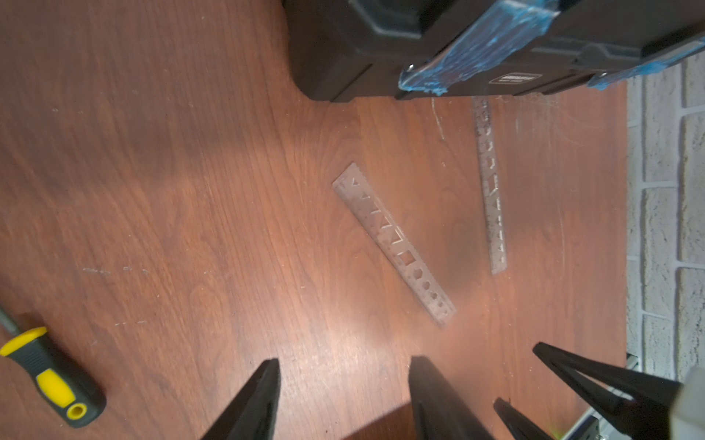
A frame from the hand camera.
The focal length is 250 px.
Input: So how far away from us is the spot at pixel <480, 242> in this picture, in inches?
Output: Looks like 12.3 inches.
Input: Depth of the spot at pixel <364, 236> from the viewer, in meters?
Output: The depth is 0.242 meters.
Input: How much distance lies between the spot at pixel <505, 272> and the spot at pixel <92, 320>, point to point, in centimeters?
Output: 42.2 centimeters
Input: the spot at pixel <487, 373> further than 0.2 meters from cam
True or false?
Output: true
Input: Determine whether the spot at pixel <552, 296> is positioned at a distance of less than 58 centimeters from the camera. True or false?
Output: true
